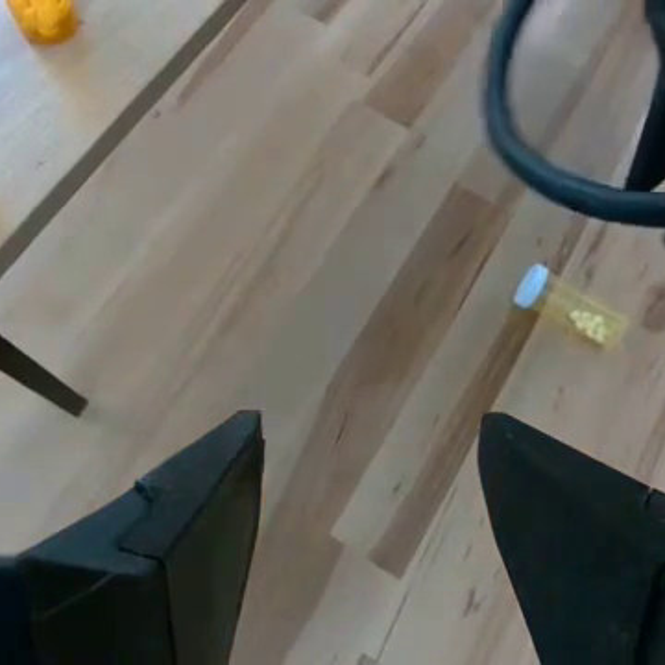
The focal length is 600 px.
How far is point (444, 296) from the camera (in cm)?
36.7
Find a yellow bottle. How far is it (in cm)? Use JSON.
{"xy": [544, 294], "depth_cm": 37.1}
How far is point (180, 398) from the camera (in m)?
0.34
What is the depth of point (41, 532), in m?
0.31
